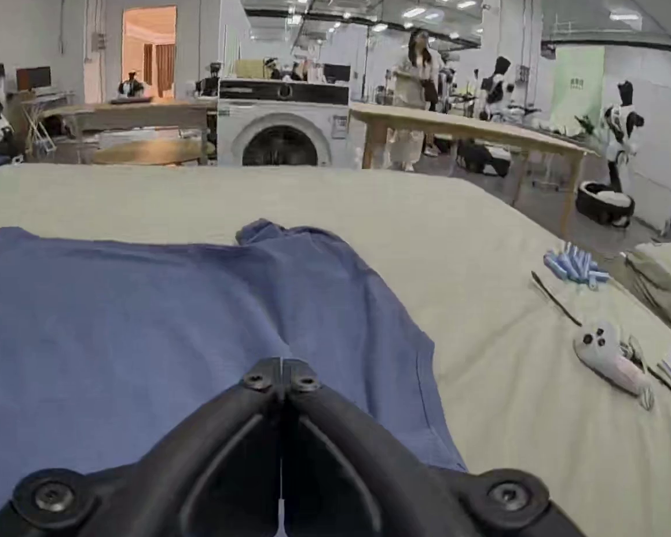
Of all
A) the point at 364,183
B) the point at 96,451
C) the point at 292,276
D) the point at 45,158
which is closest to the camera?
the point at 96,451

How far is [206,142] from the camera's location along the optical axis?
4.985 feet

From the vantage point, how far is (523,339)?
1.262 feet

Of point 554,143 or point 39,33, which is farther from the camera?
point 39,33

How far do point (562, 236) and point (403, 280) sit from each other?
7.292 feet

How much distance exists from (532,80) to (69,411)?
24.050 ft

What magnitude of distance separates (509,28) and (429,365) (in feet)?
23.088

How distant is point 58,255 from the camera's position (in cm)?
36.5

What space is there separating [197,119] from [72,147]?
11.960 ft

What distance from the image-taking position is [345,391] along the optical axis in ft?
0.975

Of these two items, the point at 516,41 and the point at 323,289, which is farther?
the point at 516,41

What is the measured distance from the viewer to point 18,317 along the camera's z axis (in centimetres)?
25.4

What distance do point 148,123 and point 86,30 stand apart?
5122 millimetres

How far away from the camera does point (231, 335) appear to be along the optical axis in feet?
1.099

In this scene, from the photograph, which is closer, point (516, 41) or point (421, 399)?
point (421, 399)

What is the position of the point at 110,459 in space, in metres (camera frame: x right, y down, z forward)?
(-0.162, 0.157, 0.189)

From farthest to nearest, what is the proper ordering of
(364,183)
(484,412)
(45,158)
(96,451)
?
(45,158)
(364,183)
(484,412)
(96,451)

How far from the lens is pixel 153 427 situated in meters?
0.225

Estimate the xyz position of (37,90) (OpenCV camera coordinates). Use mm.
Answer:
(-4485, -2586, 3038)

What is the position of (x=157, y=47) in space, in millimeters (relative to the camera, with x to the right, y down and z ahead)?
(-3400, -4307, 4775)

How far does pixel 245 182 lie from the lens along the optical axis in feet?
2.685

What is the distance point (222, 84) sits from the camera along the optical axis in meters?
1.171

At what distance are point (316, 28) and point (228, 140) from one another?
7029mm
